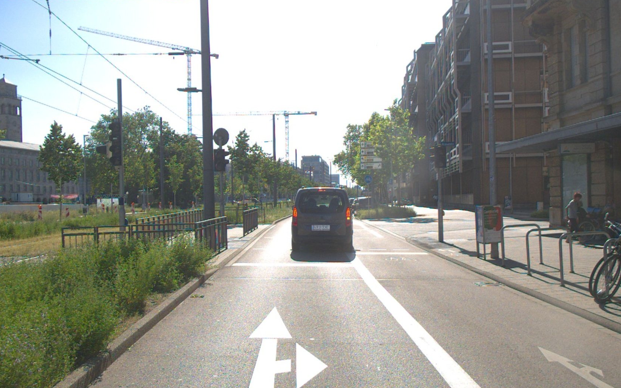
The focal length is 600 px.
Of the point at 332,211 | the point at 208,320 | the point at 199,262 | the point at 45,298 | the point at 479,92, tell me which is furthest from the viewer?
the point at 479,92

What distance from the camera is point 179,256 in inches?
399

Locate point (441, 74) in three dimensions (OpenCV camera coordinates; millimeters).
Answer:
(13819, -11982, 63370)

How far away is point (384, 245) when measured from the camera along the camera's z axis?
19.3 metres

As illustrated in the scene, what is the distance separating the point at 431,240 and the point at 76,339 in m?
17.6

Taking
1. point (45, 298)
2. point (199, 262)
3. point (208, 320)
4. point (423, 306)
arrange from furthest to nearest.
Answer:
point (199, 262), point (423, 306), point (208, 320), point (45, 298)

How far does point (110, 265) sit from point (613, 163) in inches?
684

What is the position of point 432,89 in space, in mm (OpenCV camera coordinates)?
(14850, -12126, 73315)

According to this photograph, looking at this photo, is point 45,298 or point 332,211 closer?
point 45,298

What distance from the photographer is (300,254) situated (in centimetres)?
1651

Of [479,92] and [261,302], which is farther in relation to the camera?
[479,92]

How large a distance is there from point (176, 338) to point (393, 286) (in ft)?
16.4

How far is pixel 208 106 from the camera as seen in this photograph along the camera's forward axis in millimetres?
17622

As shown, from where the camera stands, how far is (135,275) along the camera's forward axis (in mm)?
8297

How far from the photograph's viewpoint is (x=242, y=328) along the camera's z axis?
7.18 m

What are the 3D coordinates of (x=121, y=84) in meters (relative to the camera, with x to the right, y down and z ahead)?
(-4.92, -2.70, 15.62)

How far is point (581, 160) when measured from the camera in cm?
2345

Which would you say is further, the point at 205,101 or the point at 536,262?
the point at 205,101

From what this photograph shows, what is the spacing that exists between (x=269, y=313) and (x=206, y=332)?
1.35 meters

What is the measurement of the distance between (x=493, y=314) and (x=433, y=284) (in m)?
2.79

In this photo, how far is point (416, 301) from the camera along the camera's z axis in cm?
905

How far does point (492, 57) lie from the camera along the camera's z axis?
14949 millimetres

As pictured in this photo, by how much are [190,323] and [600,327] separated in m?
5.02
